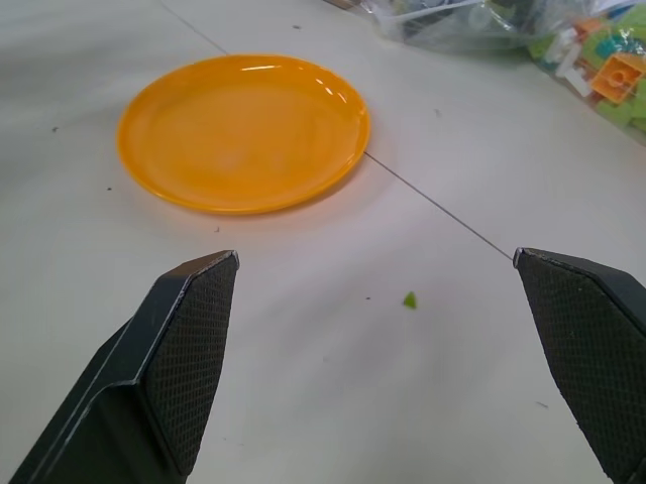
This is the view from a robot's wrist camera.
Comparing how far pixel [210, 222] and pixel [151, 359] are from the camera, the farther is pixel [210, 222].
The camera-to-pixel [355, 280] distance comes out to ten inches.
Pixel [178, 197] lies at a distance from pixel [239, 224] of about two inches.
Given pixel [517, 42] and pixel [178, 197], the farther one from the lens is pixel [517, 42].
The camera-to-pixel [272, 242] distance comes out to eleven inches.
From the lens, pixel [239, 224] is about eleven inches away.
